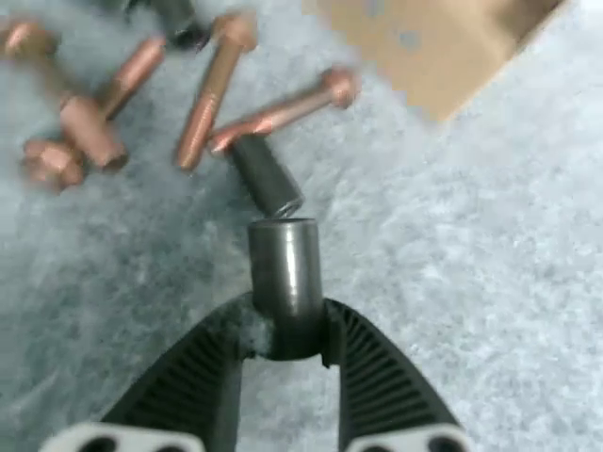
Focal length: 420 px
the surface at column 158, row 58 ↔ the surface at column 412, row 135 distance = 12.1 cm
the surface at column 300, row 387 camera range = 15.1 cm
the surface at column 548, row 187/the surface at column 158, row 58 closer to camera = the surface at column 158, row 58
lens-to-surface at column 412, row 135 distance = 21.2 cm
the surface at column 416, row 159 depth (from camera) = 20.8 cm
the surface at column 184, row 314 distance from viewpoint = 14.6 cm
